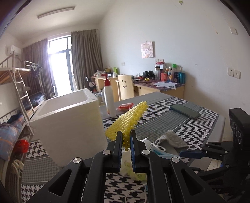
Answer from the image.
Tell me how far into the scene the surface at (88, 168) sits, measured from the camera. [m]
0.061 m
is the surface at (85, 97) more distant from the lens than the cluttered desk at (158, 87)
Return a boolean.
false
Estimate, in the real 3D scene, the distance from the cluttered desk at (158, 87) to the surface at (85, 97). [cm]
78.4 cm
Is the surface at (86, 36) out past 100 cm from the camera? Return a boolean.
true
